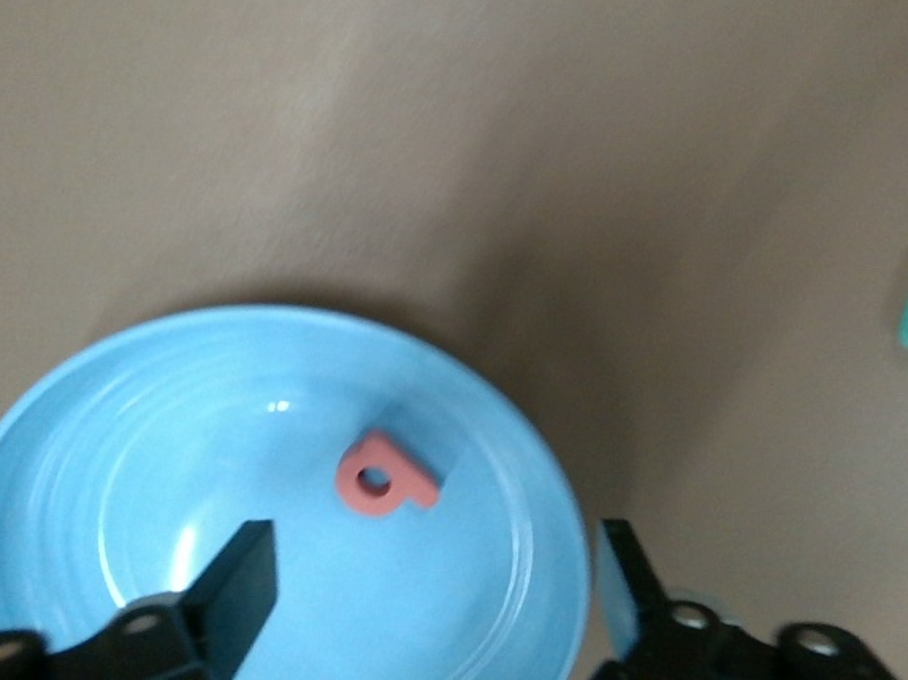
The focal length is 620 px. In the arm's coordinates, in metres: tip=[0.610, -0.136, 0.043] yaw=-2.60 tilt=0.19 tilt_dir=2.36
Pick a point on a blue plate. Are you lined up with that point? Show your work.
Blue plate: pixel (203, 422)
Spot straight below the gripper: (440, 458)
Gap right in the image ≈ -0.077 m
Gap up in the image ≈ 0.015 m
Image right, in the arm's axes = (cos(yaw), sin(yaw)) = (cos(-2.60), sin(-2.60)) = (-0.857, -0.516)
Image up, in the arm's axes = (-sin(yaw), cos(yaw)) = (0.516, -0.857)
Move = gap right × image right + gap up × image up = -0.077 × (-0.857, -0.516) + 0.015 × (0.516, -0.857) = (0.074, 0.027) m
New position = tip + move = (0.610, -0.136) + (0.074, 0.027) = (0.684, -0.109) m
Length of the move = √(0.074² + 0.027²) = 0.079 m
Lined up (within 0.02 m)? 0.079 ≥ 0.02, so no
